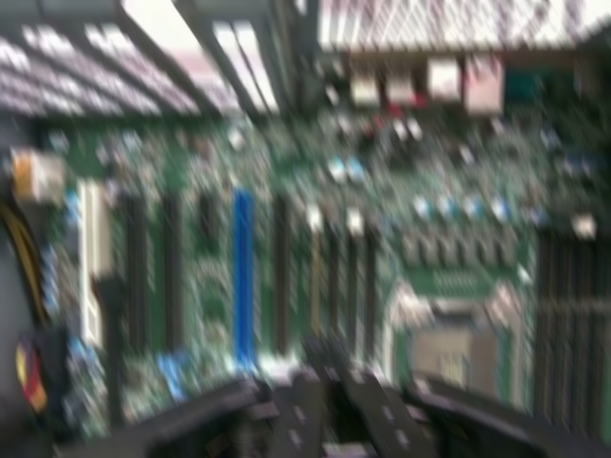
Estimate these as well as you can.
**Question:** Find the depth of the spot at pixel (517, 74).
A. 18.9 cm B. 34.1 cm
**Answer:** A.

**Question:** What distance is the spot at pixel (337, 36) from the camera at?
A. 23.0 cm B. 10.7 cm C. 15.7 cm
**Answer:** C.

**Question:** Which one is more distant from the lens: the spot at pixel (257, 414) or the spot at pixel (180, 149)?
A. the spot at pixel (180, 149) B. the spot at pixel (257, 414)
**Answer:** A.

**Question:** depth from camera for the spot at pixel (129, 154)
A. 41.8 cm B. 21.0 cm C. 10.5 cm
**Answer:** B.

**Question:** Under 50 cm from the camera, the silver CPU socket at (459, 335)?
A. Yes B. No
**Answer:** A.

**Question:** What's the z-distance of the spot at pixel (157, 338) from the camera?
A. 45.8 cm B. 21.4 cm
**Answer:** B.

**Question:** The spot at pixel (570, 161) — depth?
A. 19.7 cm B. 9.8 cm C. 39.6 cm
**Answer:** A.

